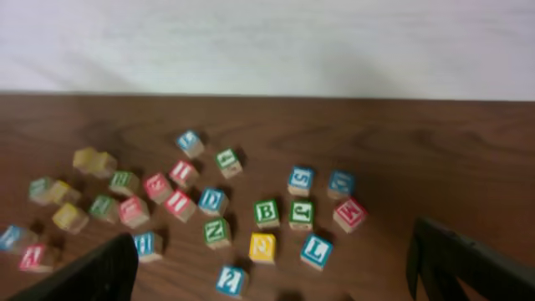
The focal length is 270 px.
> 0.6 inches wide hole, the green-lettered cube @ column 266, row 212 pass or not
no
